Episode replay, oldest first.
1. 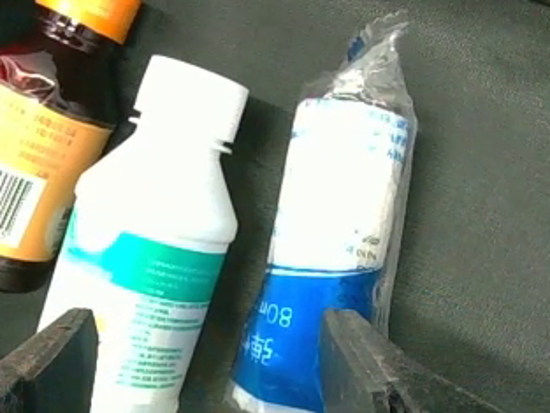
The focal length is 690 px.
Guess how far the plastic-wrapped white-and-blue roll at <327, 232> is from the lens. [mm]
170 millimetres
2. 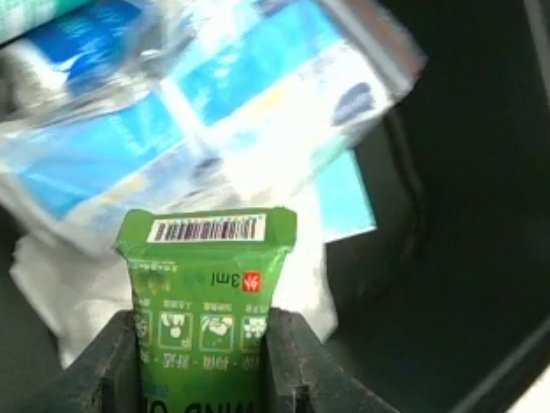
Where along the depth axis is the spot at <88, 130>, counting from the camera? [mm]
165 millimetres
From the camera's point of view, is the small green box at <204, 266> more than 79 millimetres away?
yes
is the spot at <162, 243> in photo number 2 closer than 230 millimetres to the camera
yes
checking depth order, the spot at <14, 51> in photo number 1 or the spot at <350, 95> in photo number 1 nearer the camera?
the spot at <350, 95> in photo number 1
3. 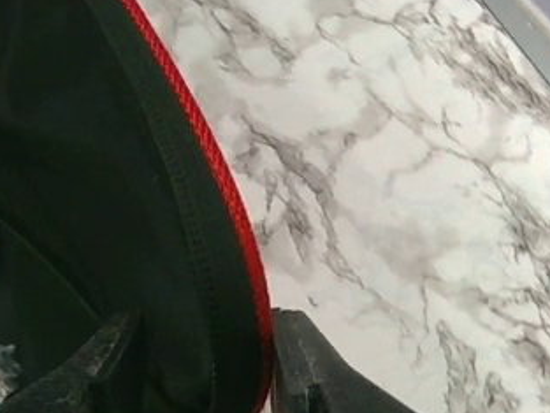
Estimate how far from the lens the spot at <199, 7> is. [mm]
572 millimetres
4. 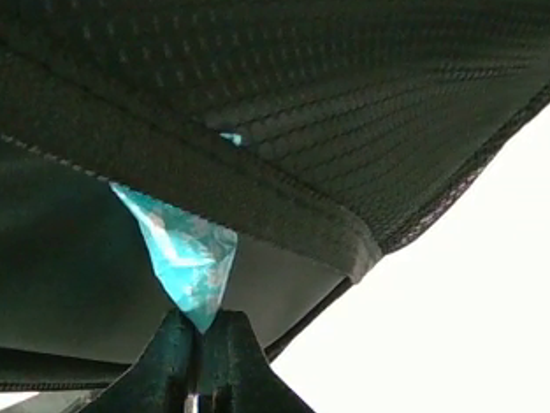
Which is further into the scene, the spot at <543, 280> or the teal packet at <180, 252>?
the spot at <543, 280>
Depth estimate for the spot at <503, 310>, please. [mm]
555 millimetres
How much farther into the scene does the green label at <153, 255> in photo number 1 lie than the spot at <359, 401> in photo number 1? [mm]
71 millimetres
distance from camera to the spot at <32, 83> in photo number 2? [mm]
174 millimetres
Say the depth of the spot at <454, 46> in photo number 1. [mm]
194 millimetres
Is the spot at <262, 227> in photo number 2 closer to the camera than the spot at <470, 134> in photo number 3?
yes
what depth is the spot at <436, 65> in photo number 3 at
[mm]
534 millimetres
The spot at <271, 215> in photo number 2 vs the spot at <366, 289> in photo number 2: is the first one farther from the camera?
no
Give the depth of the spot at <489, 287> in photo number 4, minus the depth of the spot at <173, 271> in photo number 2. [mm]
424 millimetres
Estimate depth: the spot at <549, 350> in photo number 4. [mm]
569 millimetres
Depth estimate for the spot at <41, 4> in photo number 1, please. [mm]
202 millimetres
